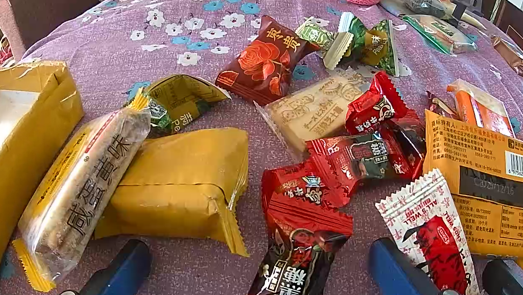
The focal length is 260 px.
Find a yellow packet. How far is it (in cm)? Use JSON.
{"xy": [183, 179], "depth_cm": 10.0}
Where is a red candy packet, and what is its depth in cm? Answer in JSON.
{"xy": [293, 269], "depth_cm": 9.7}
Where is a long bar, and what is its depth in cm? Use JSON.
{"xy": [82, 184], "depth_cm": 8.7}
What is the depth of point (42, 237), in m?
0.072
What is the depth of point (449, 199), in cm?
9.5
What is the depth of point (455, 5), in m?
0.261
